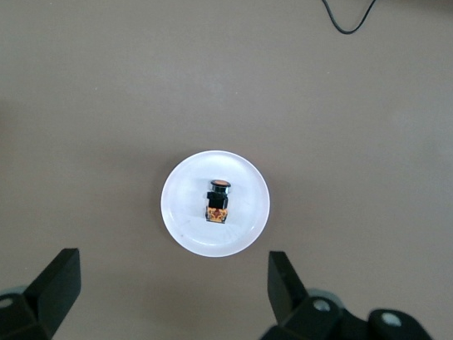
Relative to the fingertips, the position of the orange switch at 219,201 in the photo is higher.
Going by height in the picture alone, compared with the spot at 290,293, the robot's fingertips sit higher.
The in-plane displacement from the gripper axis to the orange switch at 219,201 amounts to 1.9 inches to the right and 3.2 inches down.
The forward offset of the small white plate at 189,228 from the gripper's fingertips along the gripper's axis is 15.2 inches.
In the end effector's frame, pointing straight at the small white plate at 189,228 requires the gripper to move down.
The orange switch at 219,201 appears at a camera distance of 20.8 inches.
